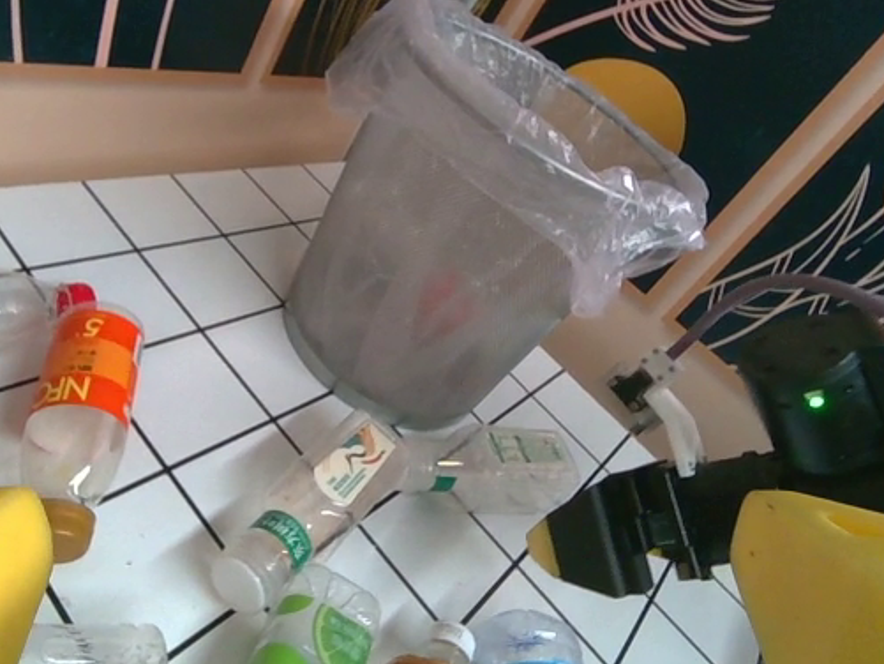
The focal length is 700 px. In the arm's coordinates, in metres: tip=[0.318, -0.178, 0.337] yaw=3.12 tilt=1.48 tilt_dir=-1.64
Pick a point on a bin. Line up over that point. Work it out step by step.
Bin: at (438, 285)
Where the gripper would land: below the picture
Gap right in the picture: about 0.130 m
Gap up in the picture: about 0.374 m
Picture right, in the arm's axes = (cos(yaw), sin(yaw)) = (cos(3.12), sin(3.12)) = (-1.000, 0.022)
Picture up, in the arm's axes = (-sin(yaw), cos(yaw)) = (-0.022, -1.000)
Move = gap right * picture right + gap up * picture up = 0.130 * (-1.000, 0.022) + 0.374 * (-0.022, -1.000) = (-0.138, -0.371) m
Target = tip + move = (0.318, -0.178) + (-0.138, -0.371) = (0.180, -0.549) m
Distance to move = sqrt((-0.138)^2 + (-0.371)^2) = 0.396 m
Lined up before the move (within 0.02 m)? 0.396 >= 0.02, so no
